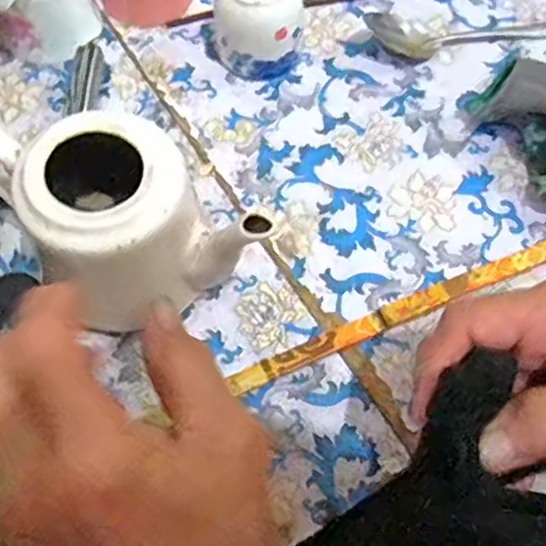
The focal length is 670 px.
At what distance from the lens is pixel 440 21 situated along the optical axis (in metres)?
0.49

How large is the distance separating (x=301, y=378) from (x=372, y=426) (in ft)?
0.15

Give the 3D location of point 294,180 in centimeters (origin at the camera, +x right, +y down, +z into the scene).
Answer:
(1.4, -5.9, 43.3)

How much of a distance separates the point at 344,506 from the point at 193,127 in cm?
26.0

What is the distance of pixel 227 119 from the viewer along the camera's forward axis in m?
0.46

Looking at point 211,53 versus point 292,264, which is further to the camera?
point 211,53

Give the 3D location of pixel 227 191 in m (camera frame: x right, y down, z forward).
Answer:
(-0.029, -0.052, 0.430)

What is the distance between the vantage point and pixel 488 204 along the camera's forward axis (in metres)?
0.43

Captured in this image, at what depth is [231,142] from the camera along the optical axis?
446 mm

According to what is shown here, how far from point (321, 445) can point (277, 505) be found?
4.0cm

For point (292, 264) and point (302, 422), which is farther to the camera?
point (292, 264)

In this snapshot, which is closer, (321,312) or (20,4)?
(321,312)

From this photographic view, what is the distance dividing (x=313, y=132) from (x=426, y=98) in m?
0.08

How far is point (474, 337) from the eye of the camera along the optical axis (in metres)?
0.28

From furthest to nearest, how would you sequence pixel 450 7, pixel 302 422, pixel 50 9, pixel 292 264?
pixel 450 7 > pixel 50 9 > pixel 292 264 > pixel 302 422

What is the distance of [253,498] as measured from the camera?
0.787 feet

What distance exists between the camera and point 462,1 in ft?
1.64

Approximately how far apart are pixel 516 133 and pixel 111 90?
10.85 inches

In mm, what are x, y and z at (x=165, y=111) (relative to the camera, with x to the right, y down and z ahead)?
(-73, -109, 457)

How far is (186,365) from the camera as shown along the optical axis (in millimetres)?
255

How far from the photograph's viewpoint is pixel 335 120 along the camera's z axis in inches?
17.91

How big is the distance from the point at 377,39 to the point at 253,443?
0.32 metres

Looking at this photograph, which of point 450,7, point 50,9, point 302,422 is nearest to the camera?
point 302,422
